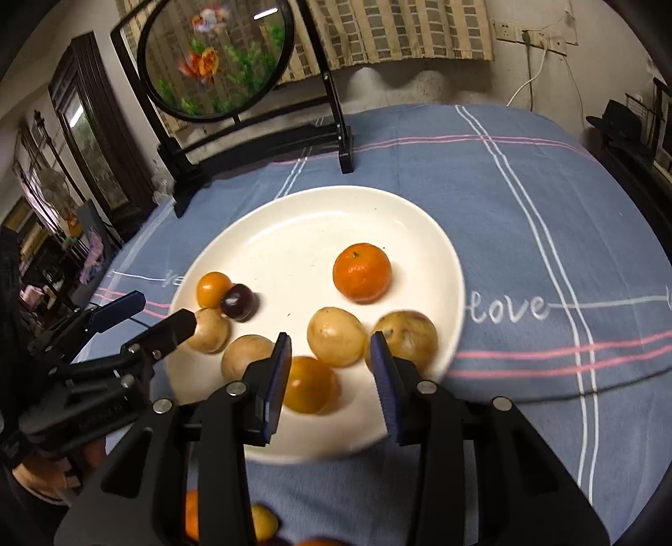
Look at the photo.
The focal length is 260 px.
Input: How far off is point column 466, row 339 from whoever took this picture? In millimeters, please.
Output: Close to 158 millimeters.
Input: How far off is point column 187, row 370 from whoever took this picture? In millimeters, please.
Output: Close to 185 millimeters.
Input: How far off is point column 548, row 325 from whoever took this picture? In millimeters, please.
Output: Close to 137 millimeters.
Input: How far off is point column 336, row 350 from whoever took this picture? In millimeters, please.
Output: Close to 149 millimeters.
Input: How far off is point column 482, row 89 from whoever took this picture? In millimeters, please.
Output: Close to 661 millimeters.
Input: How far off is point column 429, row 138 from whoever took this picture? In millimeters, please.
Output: Close to 337 millimeters.
